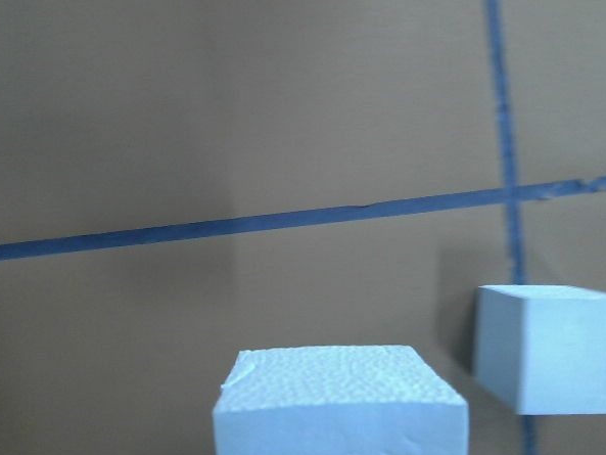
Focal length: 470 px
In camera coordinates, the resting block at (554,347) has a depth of 0.271 meters.
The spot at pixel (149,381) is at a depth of 0.305 meters.
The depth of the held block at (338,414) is 0.135 meters.
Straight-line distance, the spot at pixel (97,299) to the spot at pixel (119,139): 0.103 meters.
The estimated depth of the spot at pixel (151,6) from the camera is 0.303 meters.
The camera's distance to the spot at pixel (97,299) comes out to 0.302 meters.
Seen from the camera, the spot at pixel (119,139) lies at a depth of 0.302 meters.
